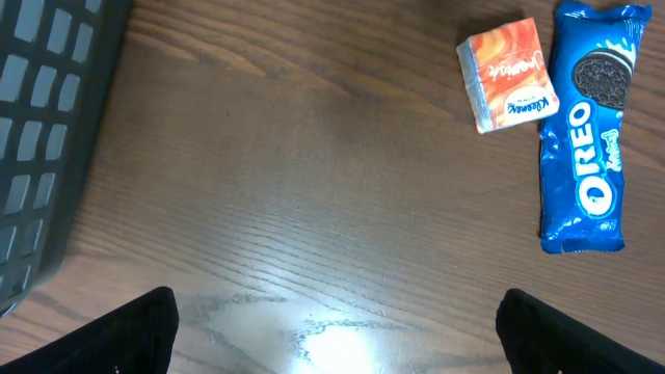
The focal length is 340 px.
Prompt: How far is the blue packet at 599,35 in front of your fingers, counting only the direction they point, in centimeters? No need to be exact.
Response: approximately 20cm

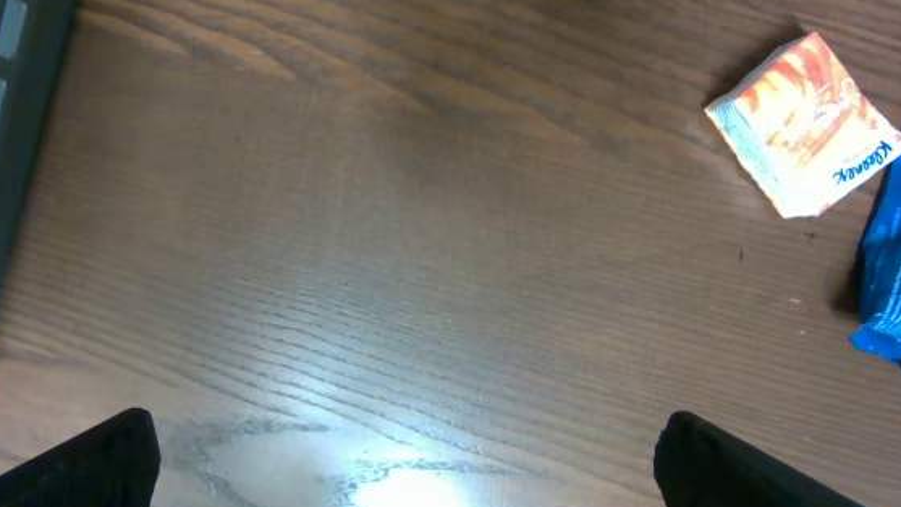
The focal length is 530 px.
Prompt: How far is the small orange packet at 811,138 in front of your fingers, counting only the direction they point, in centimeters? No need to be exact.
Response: approximately 18cm

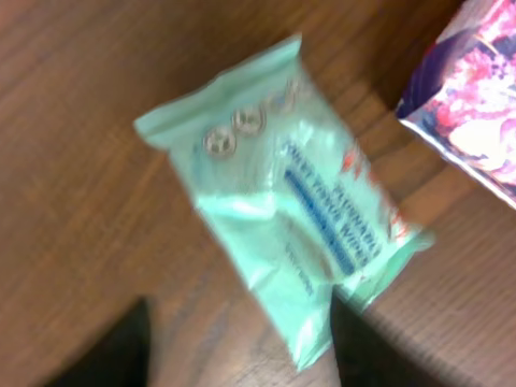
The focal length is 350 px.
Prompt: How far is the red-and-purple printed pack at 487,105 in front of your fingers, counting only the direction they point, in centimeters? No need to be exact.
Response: approximately 5cm

